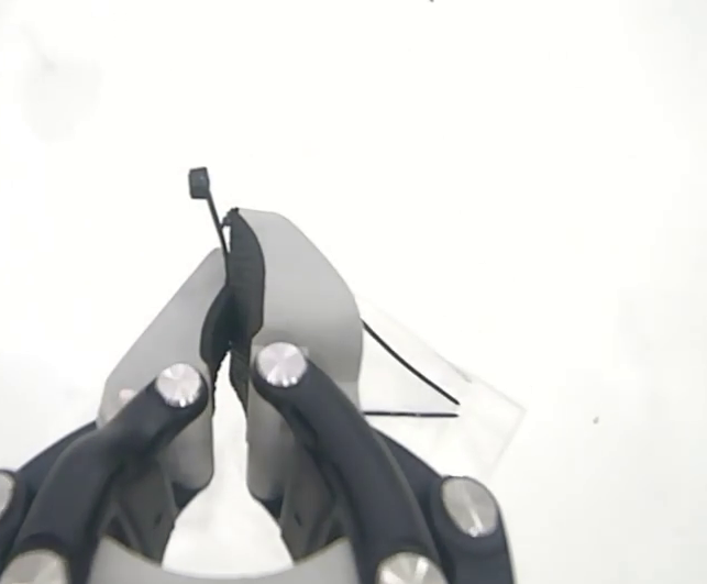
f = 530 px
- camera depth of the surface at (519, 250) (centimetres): 29.4
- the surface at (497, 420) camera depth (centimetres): 28.2
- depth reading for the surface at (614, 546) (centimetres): 29.7
